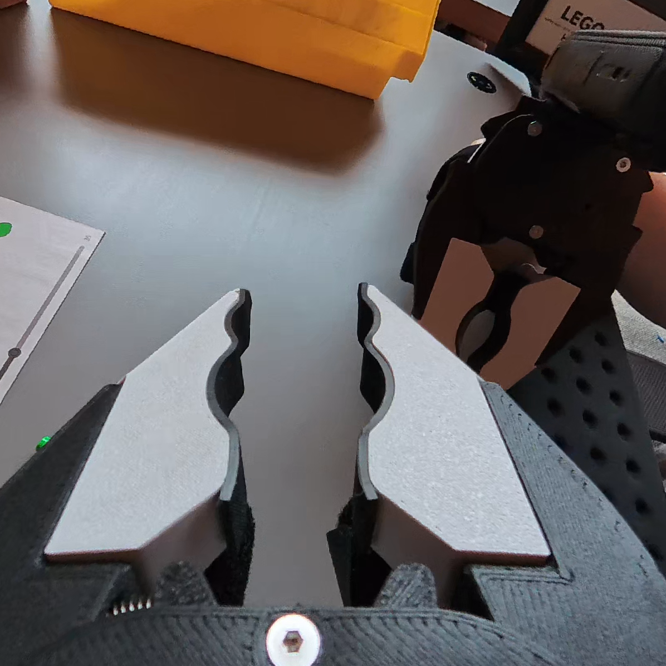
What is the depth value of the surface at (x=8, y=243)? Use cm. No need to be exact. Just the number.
22

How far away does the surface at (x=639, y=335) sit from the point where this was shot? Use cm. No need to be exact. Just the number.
155

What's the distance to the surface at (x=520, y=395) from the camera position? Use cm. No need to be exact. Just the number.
26

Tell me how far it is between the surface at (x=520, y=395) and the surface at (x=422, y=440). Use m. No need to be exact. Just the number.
0.20

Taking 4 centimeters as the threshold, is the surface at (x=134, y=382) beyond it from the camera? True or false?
true

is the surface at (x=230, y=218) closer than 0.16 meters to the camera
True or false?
false

